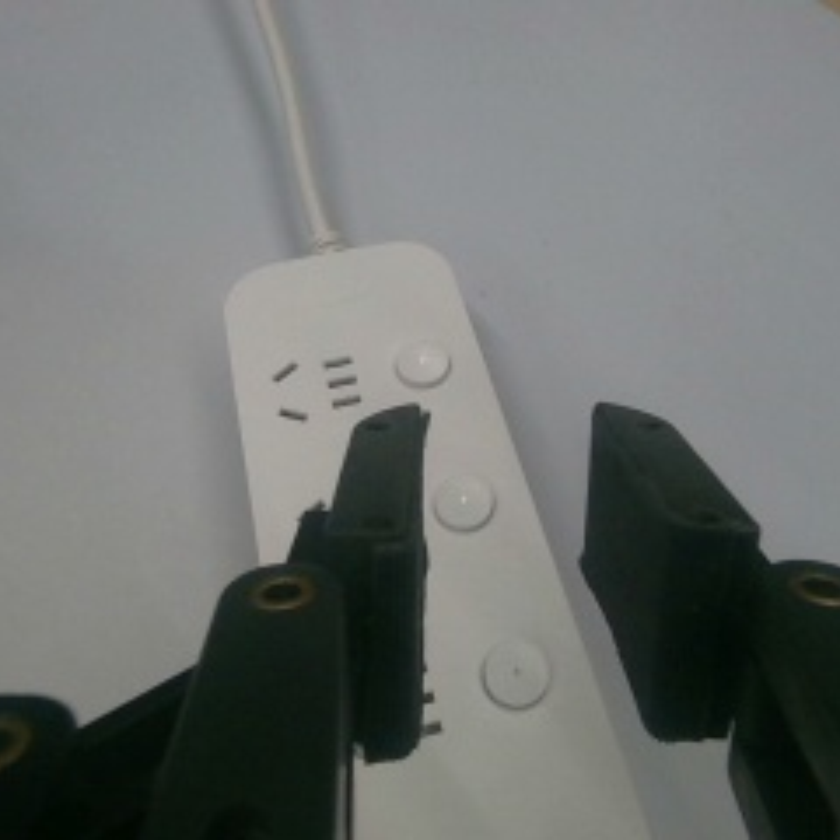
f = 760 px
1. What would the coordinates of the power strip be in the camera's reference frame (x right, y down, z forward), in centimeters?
-2.0, -2.1, 20.7
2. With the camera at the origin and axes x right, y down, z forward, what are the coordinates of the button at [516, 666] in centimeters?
1.9, 5.3, 16.2
